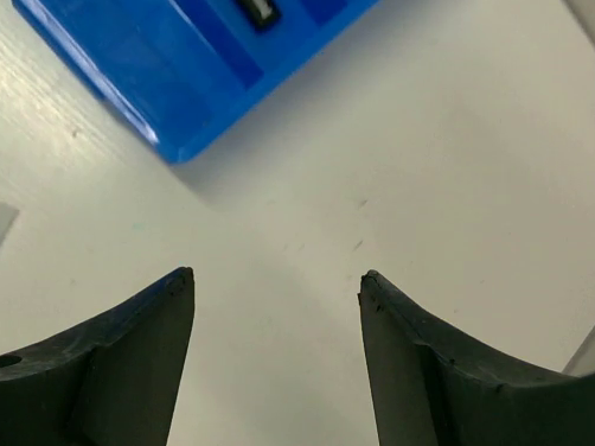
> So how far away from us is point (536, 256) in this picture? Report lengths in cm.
46.8 centimeters or so.
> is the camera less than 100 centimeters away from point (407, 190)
Yes.
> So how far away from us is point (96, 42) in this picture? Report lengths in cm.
Depth: 33.4 centimeters.
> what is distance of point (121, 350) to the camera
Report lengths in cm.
8.8 centimeters or so.
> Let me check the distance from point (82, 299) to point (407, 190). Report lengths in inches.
They're about 11.2 inches apart.
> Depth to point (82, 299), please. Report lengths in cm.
Approximately 34.3 centimeters.
